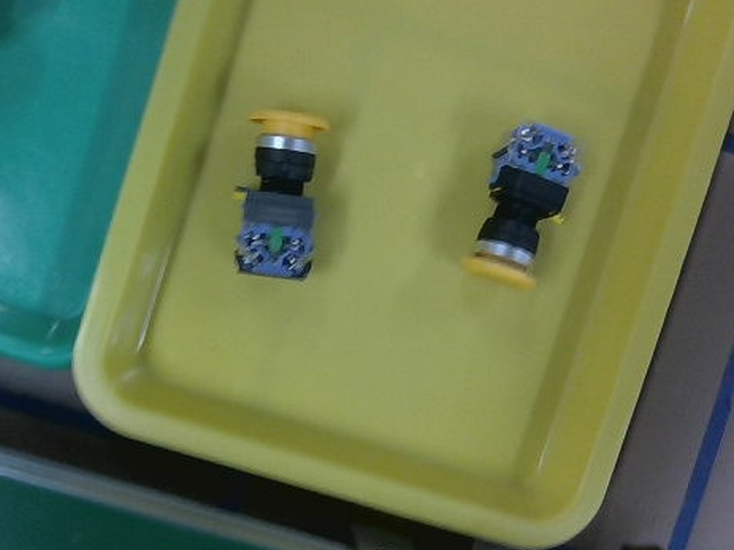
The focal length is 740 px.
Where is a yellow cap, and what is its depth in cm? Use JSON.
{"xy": [278, 122], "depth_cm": 34.2}
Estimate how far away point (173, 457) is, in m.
0.372
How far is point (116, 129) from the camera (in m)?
0.360
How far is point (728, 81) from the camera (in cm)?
34.8
